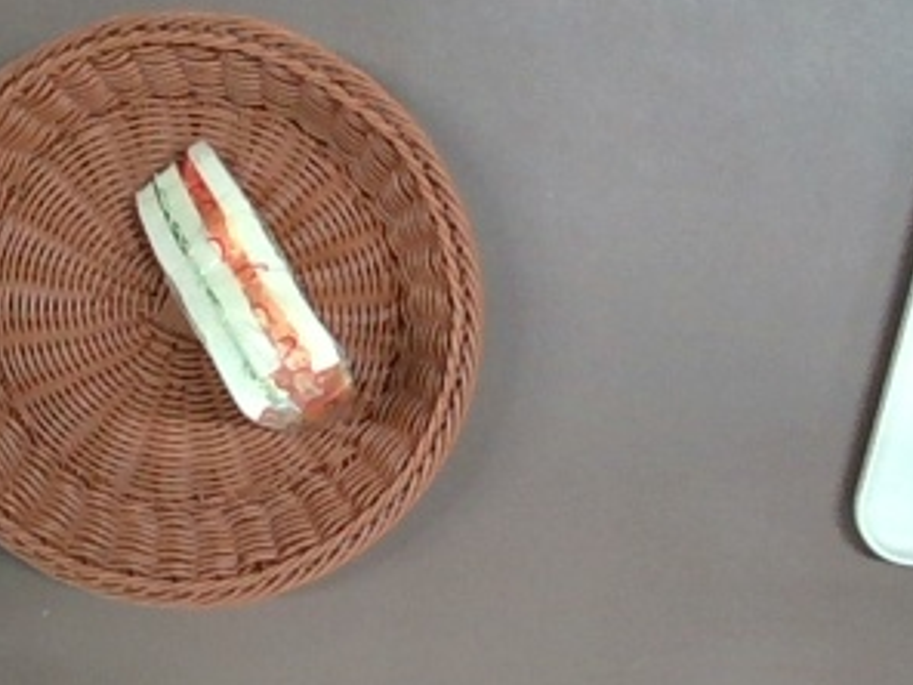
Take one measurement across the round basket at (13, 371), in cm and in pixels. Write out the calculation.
Actual size ≈ 29.1 cm
Edge pixels: (183, 16), (183, 606)
Size in the image = 606 - 16 = 590 px
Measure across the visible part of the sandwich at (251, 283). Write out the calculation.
Actual size ≈ 5.1 cm
Edge pixels: (189, 322), (286, 263)
Size in the image = sqrt((286 - 189)^2 + (322 - 263)^2) = 114 px
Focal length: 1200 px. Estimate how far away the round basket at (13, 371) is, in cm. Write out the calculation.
Depth = focal length * actual size / size in the image = 1200 * 29.1 / 590 = 59.2 cm
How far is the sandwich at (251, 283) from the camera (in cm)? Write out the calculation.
Depth = focal length * actual size / size in the image = 1200 * 5.1 / 114 = 53.7 cm
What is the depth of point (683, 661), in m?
0.671
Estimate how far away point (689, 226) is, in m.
0.630
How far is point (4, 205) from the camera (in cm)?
60.2
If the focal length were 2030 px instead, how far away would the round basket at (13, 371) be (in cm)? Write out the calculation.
Depth = focal length * actual size / size in the image = 2030 * 29.1 / 590 = 100.1 cm
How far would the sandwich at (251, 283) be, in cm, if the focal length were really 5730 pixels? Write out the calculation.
Depth = focal length * actual size / size in the image = 5730 * 5.1 / 114 = 256.3 cm
